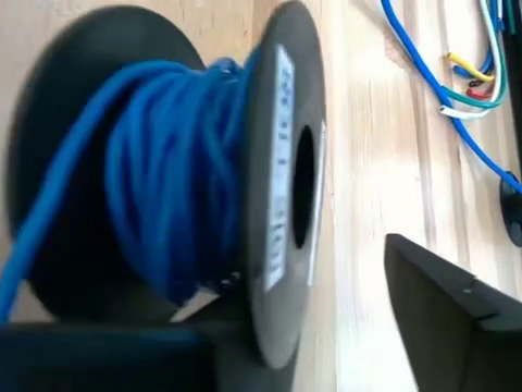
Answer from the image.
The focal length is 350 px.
Q: If the gripper moved a little to the left in this view, would it get closer to the dark round spool at <111, 45>?
(A) no (B) yes
A: B
Q: What sign is the dark round spool at <111, 45>'s horizontal offset from centre if leftward counts as positive, negative or positive?
(A) negative (B) positive
A: B
